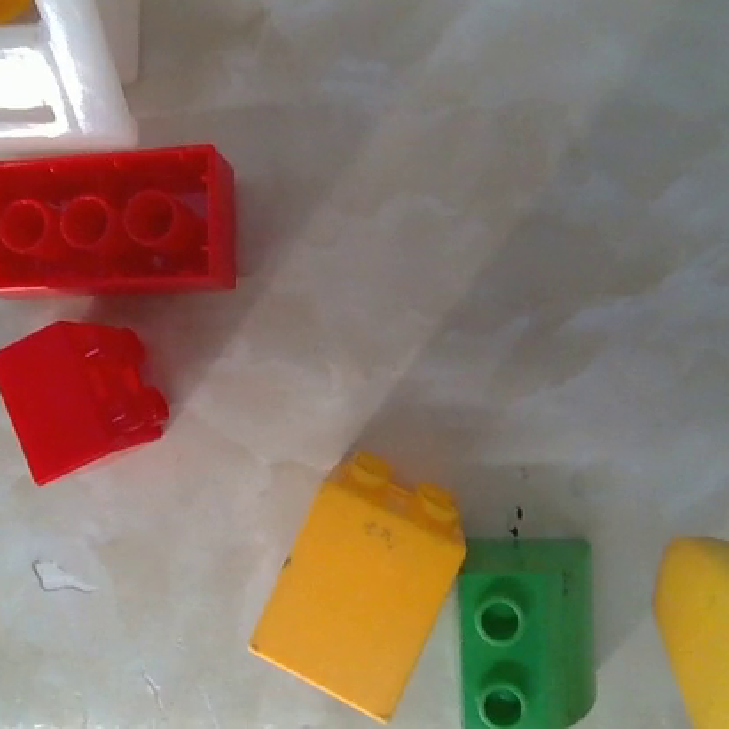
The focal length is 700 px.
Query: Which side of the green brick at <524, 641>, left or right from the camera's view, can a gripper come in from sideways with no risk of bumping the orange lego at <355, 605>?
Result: right
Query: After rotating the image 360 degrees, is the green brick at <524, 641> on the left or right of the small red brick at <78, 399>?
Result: right
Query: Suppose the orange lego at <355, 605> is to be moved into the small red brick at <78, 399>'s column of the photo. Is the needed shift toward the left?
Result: yes
